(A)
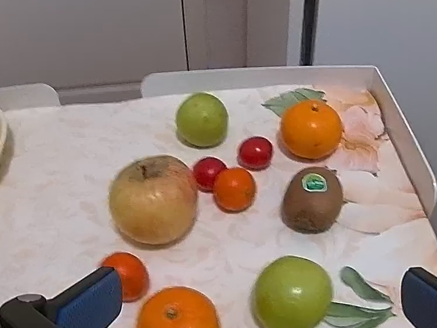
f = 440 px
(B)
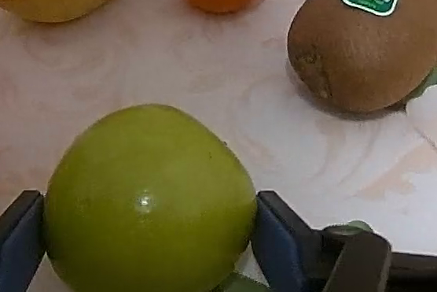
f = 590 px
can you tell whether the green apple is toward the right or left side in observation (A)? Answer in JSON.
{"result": "right"}
